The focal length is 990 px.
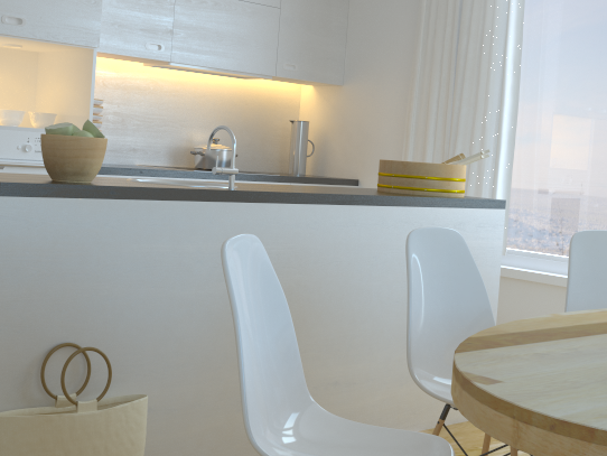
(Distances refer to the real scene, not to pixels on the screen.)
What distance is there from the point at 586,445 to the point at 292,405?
94cm

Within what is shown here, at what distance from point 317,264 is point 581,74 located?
8.07 ft

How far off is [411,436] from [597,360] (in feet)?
1.59

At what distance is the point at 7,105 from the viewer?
5219 millimetres

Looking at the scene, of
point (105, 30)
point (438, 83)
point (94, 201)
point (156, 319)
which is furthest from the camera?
point (438, 83)

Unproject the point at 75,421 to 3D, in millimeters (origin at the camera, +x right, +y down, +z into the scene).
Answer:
(-639, 543, 2769)

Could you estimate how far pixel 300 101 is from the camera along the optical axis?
22.1 feet

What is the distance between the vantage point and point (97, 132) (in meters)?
3.03

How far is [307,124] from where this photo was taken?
21.2 feet

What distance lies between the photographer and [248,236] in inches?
87.0

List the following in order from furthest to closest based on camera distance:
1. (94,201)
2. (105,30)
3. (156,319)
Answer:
(105,30) → (156,319) → (94,201)

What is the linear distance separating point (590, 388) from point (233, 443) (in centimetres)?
188

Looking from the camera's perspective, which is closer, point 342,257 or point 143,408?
point 143,408

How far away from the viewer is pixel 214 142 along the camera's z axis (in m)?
6.03

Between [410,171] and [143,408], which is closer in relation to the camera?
[143,408]

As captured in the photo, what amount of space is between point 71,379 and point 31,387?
13 centimetres

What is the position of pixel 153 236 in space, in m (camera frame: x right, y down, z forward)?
(-0.47, 0.03, 3.07)

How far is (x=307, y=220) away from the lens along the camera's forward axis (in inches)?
139

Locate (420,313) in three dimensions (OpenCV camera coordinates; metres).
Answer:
(0.33, 0.24, 2.82)

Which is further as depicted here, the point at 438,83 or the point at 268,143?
the point at 268,143

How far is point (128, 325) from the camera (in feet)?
9.97

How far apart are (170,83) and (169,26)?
580 millimetres

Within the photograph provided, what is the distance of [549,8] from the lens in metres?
5.49
